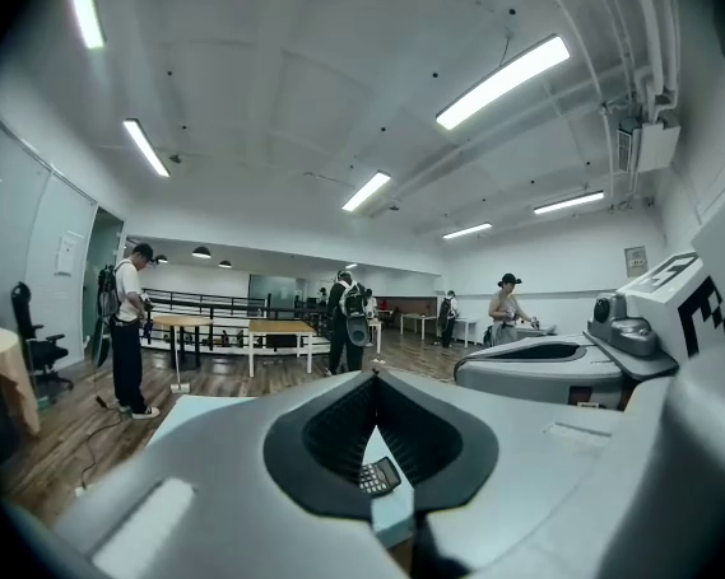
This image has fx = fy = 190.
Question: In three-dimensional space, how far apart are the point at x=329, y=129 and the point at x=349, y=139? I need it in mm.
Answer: Around 348 mm.

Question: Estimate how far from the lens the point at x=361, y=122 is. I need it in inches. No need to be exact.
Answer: Around 84 in.

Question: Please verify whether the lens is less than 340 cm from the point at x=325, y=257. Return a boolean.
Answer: False

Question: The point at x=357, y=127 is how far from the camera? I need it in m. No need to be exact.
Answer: Around 2.24 m.

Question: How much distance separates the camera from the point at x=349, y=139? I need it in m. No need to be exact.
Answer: Around 2.46 m.

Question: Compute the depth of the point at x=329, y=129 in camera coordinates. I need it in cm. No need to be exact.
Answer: Around 229 cm.

